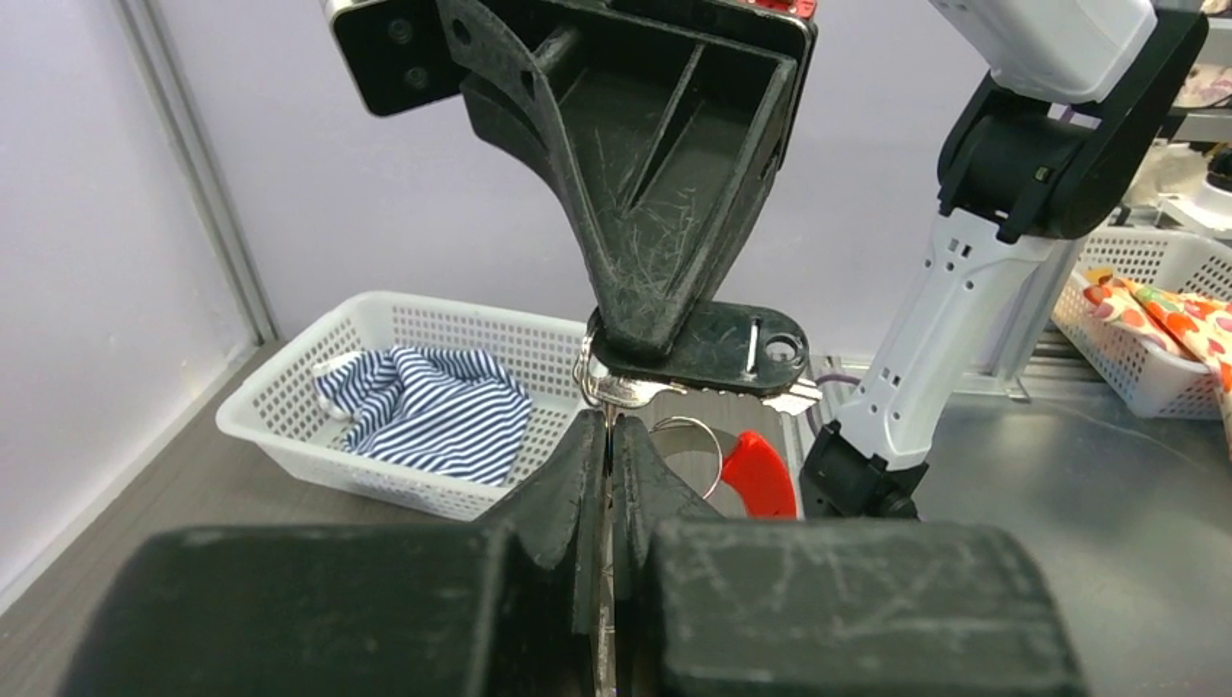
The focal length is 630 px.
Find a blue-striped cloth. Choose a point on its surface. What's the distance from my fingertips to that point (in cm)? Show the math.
Where the fingertips would meet: pixel (605, 428), depth: about 14.9 cm
Blue-striped cloth: pixel (433, 402), depth: about 68.8 cm
Ahead = object depth - fingertip depth = 68.8 - 14.9 = 53.9 cm
Right of the fingertips: about -19.7 cm
Down from the fingertips: about 3.7 cm
Total distance = sqrt(ahead^2 + right^2 + down^2) = sqrt(53.9^2 + (-19.7)^2 + 3.7^2) = 57.5 cm
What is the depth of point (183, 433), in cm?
72.9
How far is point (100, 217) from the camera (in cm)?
65.5
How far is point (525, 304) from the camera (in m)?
0.848
